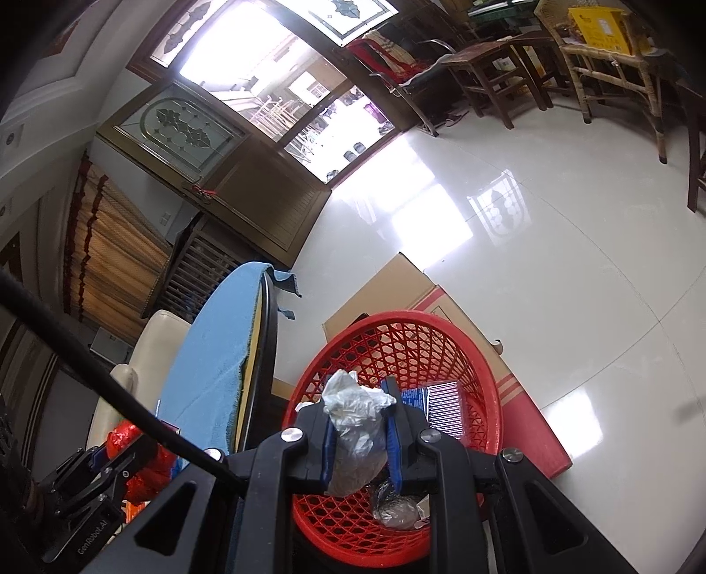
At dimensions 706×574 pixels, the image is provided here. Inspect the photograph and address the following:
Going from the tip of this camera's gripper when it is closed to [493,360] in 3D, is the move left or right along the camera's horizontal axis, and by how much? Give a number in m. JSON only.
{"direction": "right", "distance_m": 0.163}

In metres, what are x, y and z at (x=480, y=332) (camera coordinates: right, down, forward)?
(0.160, 0.028, 0.324)

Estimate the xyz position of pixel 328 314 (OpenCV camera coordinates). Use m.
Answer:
(-0.146, 0.021, 1.441)

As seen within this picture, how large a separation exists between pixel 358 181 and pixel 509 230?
1.657 m

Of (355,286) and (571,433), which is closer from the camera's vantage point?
(571,433)

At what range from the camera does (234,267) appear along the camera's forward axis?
7.195 feet

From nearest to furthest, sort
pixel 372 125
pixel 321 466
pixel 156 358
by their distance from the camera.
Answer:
1. pixel 321 466
2. pixel 156 358
3. pixel 372 125

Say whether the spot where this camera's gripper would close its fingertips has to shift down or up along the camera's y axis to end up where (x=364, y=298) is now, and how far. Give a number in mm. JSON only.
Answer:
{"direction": "up", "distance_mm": 59}

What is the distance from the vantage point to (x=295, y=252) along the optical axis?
217.5 cm

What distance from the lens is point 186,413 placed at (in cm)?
46.4

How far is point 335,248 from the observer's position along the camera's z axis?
70.35 inches

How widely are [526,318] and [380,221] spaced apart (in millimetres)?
1099

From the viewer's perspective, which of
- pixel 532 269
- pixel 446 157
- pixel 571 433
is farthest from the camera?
pixel 446 157

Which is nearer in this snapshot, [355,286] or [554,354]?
[554,354]

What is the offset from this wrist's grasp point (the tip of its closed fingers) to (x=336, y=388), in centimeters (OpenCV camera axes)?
(-0.9, -0.5, -2.2)

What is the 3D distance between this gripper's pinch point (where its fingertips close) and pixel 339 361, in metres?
0.191

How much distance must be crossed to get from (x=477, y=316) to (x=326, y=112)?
248.1 cm

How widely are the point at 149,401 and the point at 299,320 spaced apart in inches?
39.66

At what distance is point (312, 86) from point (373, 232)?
1.767 metres

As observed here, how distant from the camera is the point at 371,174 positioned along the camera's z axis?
206.4 cm

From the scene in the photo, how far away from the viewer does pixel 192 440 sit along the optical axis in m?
0.377

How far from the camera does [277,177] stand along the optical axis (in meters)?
2.090

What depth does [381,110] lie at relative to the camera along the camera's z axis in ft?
6.524

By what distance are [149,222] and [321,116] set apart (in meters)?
2.202

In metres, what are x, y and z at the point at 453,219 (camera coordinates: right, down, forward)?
(0.439, -0.412, 1.120)

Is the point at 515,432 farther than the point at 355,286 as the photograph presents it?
No

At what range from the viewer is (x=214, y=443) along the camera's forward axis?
30.7 centimetres
